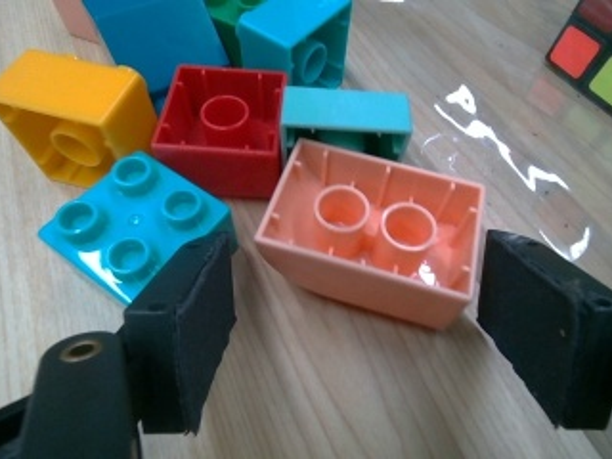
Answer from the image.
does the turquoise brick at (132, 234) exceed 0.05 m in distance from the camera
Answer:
yes
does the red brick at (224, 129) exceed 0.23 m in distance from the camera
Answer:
no
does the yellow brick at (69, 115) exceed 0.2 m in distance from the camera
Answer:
no
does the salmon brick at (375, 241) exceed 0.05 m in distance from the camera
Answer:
yes
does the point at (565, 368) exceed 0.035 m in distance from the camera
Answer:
yes
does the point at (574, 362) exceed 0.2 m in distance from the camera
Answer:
no
